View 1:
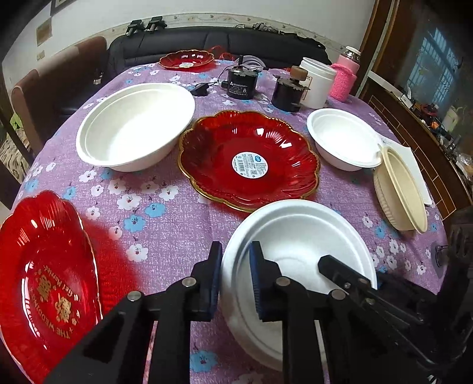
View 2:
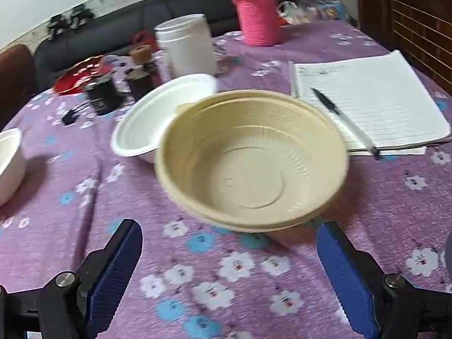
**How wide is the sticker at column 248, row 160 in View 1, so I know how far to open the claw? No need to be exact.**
Around 4 centimetres, I'd say.

